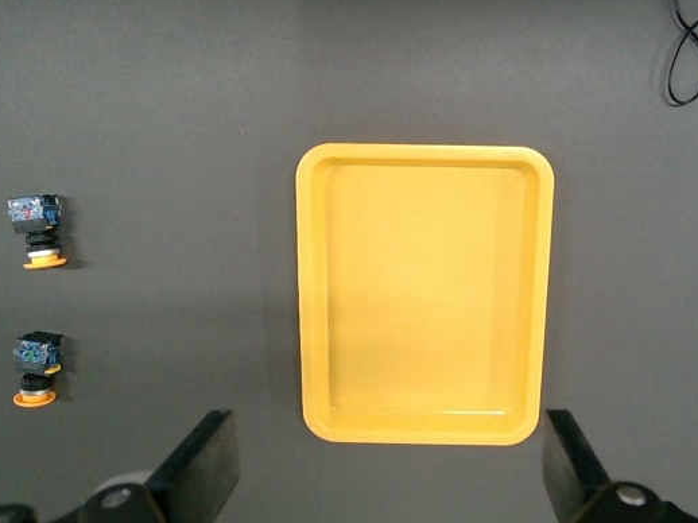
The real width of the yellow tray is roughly 26.5 centimetres.
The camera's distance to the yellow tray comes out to 57.5 centimetres.
